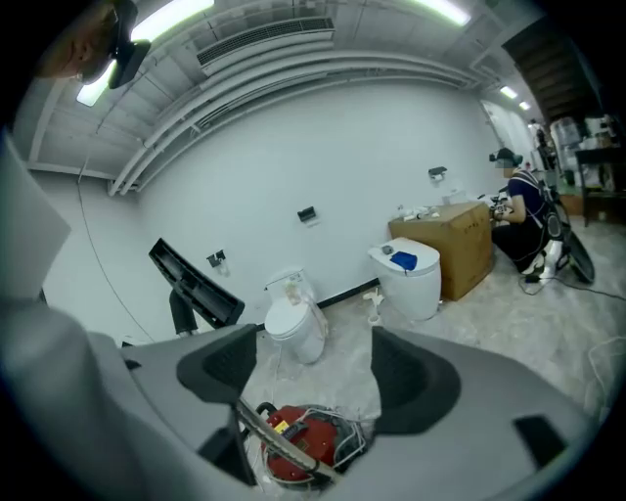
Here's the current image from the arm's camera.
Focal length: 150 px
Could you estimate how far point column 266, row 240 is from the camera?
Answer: 59.1 inches from the camera.
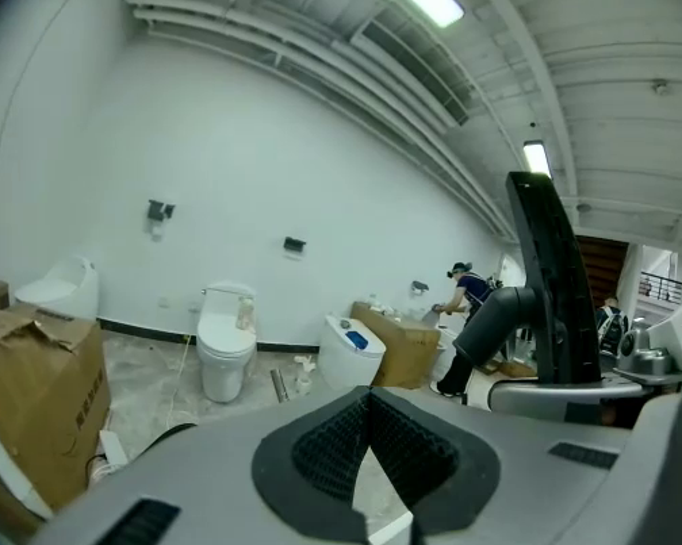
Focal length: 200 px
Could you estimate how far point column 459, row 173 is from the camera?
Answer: 87.0 inches from the camera.
